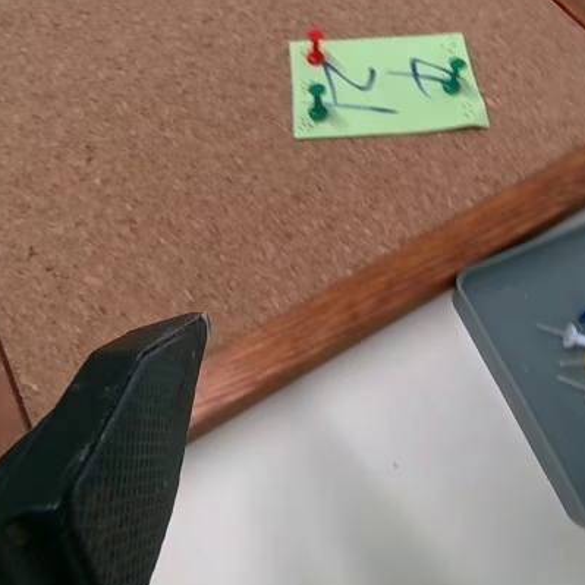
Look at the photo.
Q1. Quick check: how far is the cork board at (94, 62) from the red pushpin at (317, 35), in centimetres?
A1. Approximately 9.3 cm

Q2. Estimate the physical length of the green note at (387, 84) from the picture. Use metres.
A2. Approximately 0.076 m

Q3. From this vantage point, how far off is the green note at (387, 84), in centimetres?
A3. Approximately 24.0 cm

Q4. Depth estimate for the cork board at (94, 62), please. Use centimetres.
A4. Approximately 23.8 cm

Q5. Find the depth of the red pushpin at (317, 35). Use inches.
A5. Approximately 9.5 in

